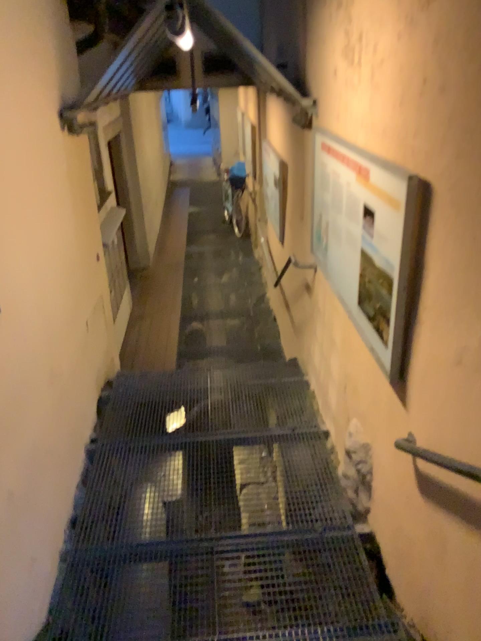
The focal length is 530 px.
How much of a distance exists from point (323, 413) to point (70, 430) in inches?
70.9

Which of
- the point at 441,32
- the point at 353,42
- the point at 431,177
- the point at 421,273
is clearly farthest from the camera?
the point at 353,42

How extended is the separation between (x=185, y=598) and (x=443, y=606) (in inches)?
50.7

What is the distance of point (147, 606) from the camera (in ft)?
8.49

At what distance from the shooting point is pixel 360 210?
2.61 meters

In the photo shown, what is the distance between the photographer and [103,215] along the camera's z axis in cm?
480

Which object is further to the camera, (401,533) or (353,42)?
(353,42)

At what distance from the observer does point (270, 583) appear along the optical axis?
2.67 meters

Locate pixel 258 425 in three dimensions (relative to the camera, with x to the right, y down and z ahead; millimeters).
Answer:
(136, 823, 3863)

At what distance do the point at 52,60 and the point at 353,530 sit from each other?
11.2ft

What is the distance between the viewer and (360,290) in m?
2.74

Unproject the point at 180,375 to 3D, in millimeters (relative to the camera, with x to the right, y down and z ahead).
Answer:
(-510, 537, 4555)

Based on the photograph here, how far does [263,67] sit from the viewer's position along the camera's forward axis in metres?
4.11

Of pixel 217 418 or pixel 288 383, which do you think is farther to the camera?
pixel 288 383

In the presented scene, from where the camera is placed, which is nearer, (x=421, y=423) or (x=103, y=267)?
(x=421, y=423)

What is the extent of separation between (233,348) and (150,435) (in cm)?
140

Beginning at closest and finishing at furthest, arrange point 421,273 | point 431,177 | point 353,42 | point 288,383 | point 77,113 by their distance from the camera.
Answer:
point 431,177, point 421,273, point 353,42, point 77,113, point 288,383

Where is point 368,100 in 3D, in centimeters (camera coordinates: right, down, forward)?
(59, -99, 243)

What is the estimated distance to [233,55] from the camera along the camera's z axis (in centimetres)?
411

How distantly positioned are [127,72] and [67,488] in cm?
299

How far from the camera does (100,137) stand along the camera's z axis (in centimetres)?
450

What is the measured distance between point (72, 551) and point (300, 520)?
128 centimetres

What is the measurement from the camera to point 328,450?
364cm
